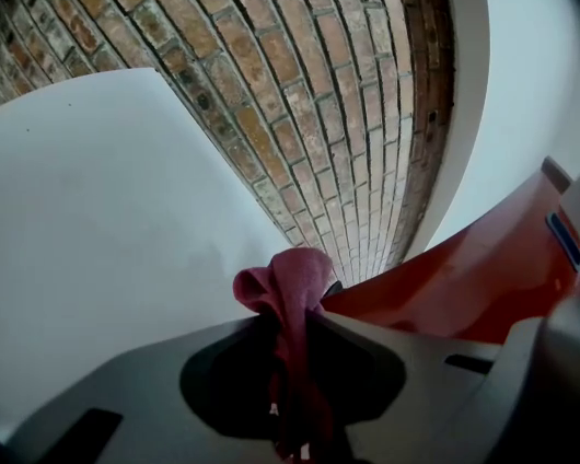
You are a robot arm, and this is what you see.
1. Determine whether pixel column 325, row 239 is positioned farther from the camera than the pink cloth at column 292, row 278. Answer in JSON.
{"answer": true}
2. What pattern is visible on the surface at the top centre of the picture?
Rows of bricks
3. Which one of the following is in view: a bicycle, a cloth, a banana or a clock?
Cloth
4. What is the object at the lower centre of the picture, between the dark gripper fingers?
It is a piece of dark pink cloth.
